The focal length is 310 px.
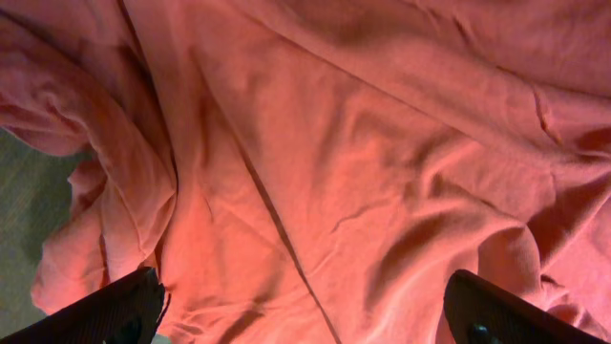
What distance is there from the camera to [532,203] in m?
0.197

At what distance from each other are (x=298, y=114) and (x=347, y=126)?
0.029 metres

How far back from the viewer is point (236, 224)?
0.632 feet

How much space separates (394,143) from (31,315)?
0.261 m

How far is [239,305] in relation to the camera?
21.0 centimetres

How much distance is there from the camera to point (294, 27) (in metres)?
0.161

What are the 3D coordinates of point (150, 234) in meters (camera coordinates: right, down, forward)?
(-0.088, 0.037, 0.179)

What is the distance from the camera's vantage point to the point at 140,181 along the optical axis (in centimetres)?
16.4

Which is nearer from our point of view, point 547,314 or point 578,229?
point 547,314

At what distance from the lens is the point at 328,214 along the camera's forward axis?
0.636 ft

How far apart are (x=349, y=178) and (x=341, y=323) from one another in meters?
0.108

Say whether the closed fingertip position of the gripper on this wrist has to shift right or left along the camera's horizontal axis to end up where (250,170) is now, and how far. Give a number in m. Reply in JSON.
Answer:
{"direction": "left", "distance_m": 0.031}

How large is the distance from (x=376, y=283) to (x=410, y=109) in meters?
0.117

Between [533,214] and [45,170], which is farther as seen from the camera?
[533,214]

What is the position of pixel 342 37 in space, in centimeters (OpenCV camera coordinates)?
(2.1, -7.0, 16.3)

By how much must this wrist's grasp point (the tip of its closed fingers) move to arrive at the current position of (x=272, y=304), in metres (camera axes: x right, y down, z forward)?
(-0.020, 0.056, 0.116)

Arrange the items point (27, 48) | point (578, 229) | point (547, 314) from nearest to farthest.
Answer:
point (547, 314)
point (27, 48)
point (578, 229)

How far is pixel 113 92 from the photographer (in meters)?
0.165

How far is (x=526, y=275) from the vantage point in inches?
8.02

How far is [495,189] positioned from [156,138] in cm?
20.8

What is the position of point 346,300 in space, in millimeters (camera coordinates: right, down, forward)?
(30, 89, 213)

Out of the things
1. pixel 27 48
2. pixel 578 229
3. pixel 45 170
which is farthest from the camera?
pixel 578 229

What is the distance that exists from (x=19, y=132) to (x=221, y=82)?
0.110 metres

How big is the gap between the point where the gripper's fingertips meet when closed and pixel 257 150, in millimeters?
100

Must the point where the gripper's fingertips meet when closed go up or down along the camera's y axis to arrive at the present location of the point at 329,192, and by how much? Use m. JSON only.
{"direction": "up", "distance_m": 0.022}

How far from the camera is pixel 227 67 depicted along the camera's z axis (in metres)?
0.166
